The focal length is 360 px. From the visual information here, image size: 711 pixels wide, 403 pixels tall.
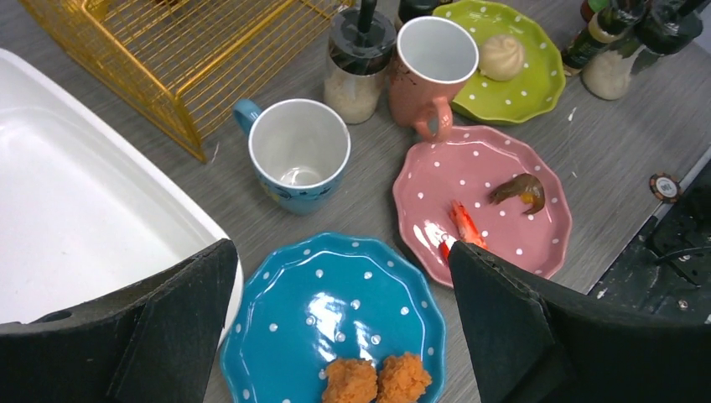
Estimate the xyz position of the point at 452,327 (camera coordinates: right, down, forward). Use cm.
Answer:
(9.6, 12.3, 35.7)

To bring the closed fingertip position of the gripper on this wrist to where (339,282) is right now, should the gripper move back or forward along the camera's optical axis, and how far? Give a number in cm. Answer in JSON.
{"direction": "forward", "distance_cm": 19.9}

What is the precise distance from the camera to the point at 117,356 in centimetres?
6.8

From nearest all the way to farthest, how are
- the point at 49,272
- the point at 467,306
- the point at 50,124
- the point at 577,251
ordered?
the point at 467,306 < the point at 49,272 < the point at 50,124 < the point at 577,251

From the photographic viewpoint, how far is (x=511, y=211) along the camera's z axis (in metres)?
0.400

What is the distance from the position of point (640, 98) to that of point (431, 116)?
34.3 cm

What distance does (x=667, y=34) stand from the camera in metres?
0.391

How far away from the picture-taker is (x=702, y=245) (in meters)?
0.413

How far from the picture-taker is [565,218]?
39.1 centimetres

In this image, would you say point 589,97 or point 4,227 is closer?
point 4,227

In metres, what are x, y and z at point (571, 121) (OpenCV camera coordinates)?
(0.282, -0.106, 0.469)

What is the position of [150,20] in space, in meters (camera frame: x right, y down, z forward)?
(-0.249, -0.221, 0.435)

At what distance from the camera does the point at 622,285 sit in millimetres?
396

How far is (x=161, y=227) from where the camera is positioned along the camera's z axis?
1.136 feet

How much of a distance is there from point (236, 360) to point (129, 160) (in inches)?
7.54

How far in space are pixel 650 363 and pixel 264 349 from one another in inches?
12.21

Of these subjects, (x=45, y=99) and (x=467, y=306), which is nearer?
(x=467, y=306)

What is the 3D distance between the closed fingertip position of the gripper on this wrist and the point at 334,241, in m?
0.203

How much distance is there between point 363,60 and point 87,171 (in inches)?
11.52

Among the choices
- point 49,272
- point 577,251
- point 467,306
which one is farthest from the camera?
point 577,251

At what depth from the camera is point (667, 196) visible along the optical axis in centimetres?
44.3

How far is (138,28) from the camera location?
1.404 feet

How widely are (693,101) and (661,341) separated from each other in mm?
658

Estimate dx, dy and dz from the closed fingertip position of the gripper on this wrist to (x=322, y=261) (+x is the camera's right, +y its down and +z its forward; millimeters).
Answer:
(-29, 39, 203)

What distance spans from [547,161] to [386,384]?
0.324 m

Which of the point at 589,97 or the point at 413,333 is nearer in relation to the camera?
the point at 413,333

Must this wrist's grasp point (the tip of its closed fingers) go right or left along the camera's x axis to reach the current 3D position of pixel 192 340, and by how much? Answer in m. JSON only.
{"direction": "left", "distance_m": 0.043}
